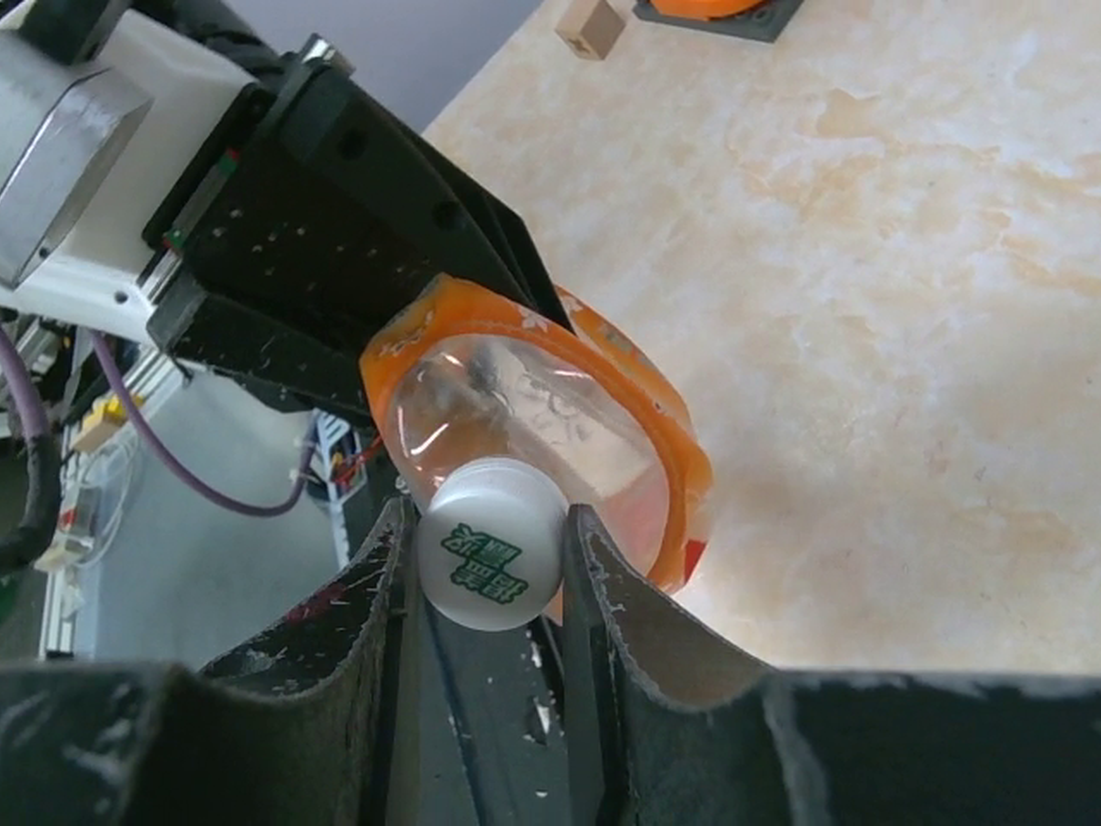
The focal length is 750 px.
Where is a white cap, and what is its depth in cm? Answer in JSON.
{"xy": [487, 534], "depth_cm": 13.2}
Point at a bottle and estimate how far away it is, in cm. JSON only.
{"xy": [528, 412], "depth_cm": 18.0}
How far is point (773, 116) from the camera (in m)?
0.415
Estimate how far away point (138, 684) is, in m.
0.034
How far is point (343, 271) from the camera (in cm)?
21.3
